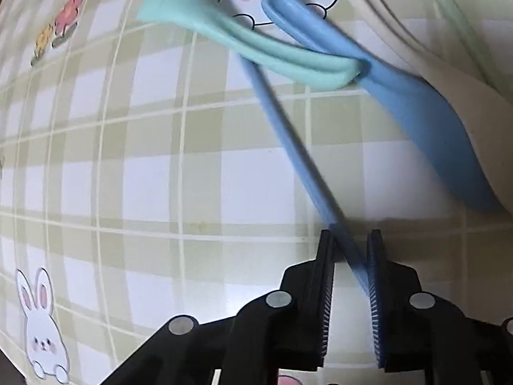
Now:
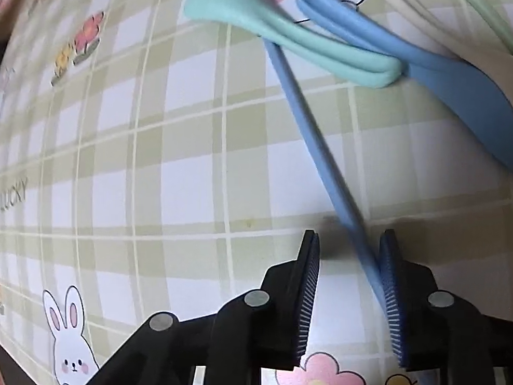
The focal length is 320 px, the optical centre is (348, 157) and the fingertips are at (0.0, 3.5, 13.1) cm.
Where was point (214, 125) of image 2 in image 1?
[174, 126]
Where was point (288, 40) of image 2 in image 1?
[243, 44]
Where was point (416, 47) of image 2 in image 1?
[378, 60]
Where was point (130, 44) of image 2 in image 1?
[104, 32]
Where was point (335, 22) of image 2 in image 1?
[297, 28]
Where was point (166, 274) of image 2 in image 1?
[125, 266]
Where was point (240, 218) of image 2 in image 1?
[192, 221]
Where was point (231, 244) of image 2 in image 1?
[184, 245]
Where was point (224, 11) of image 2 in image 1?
[177, 15]
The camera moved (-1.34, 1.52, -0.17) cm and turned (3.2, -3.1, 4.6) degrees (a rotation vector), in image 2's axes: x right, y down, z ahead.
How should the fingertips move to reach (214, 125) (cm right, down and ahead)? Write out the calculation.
Same point in image 1: (174, 126)
Lens distortion: large, but it has little effect on this depth
With the camera's turn undone = (174, 126) rotated by (-3.2, 3.1, -4.6) degrees = (195, 157)
Shift in y = 157 - 125 = 32 px
Pixels from centre = 157 - 157 = 0 px
Depth = (focal length * move down - pixels from centre * move ahead) / shift = (320 * 1.52 - 0 * (-0.17)) / 32 = (486.4 - 0) / 32 = 486.4 / 32 = 15.2 cm
Right of the camera ~ -6.8 cm
Down from the camera ~ -1.6 cm
From the fingertips = (right, down, depth) - fingertips = (-6.8, -1.6, 15.2) - (0.0, 3.5, 13.1) = (-6.8, -5.1, 2.1) cm
Is that point where the fingertips would close? no
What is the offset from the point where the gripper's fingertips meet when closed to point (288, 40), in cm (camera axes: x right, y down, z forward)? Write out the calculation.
Same point in image 1: (243, 44)
Lens distortion: large, but it has little effect on this depth
With the camera's turn undone = (243, 44) rotated by (-3.2, 3.1, -4.6) degrees = (256, 73)
Shift in y = 73 - 40 = 33 px
Pixels from centre = 73 - 157 = -84 px
Depth = (focal length * move down - pixels from centre * move ahead) / shift = (320 * 1.52 - (-84) * (-0.17)) / 33 = (486.4 - 14.28) / 33 = 472.12 / 33 = 14.3 cm
Right of the camera ~ -2.9 cm
Down from the camera ~ -5.5 cm
From the fingertips = (right, down, depth) - fingertips = (-2.9, -5.5, 14.3) - (0.0, 3.5, 13.1) = (-2.9, -9.0, 1.2) cm
Is that point where the fingertips would close? no
